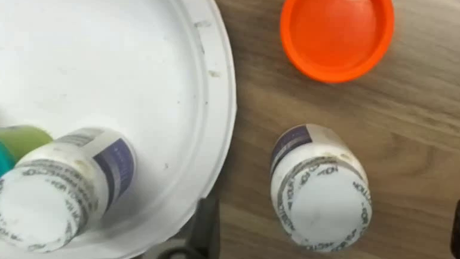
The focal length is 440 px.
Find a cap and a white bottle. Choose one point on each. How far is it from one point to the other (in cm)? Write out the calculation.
Cap: pixel (337, 18), depth ≈ 20.0 cm
White bottle: pixel (321, 192), depth ≈ 18.4 cm
Gap in the image plane ≈ 7.8 cm
Depth gap = 20.0 - 18.4 = 1.6 cm
Straight-line distance = sqrt(gap in the image plane^2 + depth gap^2) = sqrt(7.8^2 + 1.6^2) = 8.0 cm
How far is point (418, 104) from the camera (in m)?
0.259
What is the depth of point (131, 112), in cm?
26.3
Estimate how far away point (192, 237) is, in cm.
12.7
